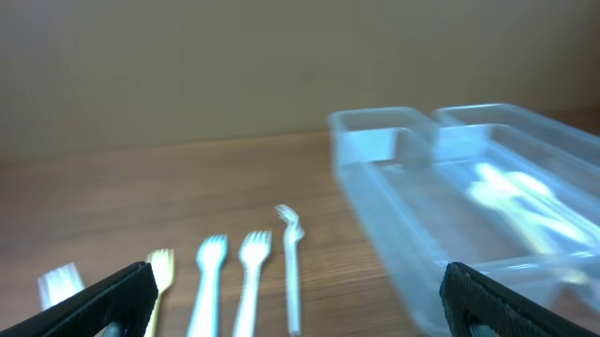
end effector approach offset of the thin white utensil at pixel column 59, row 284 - 15.6 cm.
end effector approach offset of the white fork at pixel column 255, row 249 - 19.9 cm.
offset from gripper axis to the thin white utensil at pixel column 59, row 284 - 25.0 cm left, then 17.3 cm down.
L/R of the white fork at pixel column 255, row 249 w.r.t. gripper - Left.
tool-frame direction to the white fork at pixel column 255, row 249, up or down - Down.
